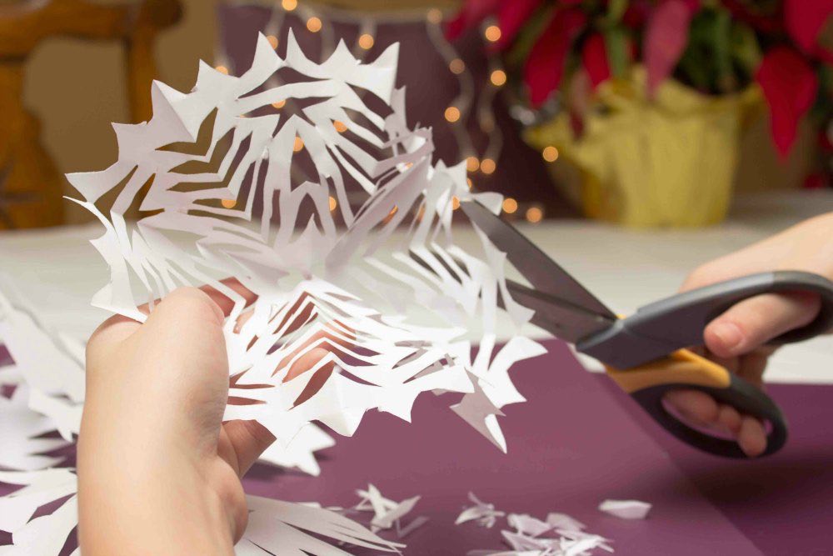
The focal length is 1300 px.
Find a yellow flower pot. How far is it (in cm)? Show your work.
Pixel: (652, 152)
Opposite edges: (529, 143), (737, 152)
Size in the image = √((737 − 529)² + (152 − 143)²) = 208 px
Physical size ≈ 18.4 cm
Distance from the camera = focal length × physical size / size in the image = 1300 × 18.4 / 208 = 115.0 cm
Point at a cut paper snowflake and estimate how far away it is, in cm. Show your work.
Pixel: (311, 243)
Opposite edges: (154, 117), (524, 400)
Size in the image = √((524 − 154)² + (400 − 117)²) = 466 px
Physical size ≈ 17.0 cm
Distance from the camera = focal length × physical size / size in the image = 1300 × 17.0 / 466 = 47.4 cm
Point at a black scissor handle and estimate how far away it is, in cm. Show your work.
Pixel: (705, 383)
Opposite edges: (609, 368), (785, 431)
Size in the image = √((785 − 609)² + (431 − 368)²) = 187 px
Physical size ≈ 8.3 cm
Distance from the camera = focal length × physical size / size in the image = 1300 × 8.3 / 187 = 57.7 cm
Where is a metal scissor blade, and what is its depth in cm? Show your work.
Pixel: (533, 261)
Opposite edges: (461, 202), (615, 318)
Size in the image = √((615 − 461)² + (318 − 202)²) = 193 px
Physical size ≈ 8.4 cm
Distance from the camera = focal length × physical size / size in the image = 1300 × 8.4 / 193 = 56.6 cm
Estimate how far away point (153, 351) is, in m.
0.41
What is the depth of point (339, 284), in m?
0.51
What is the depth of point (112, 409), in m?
0.40
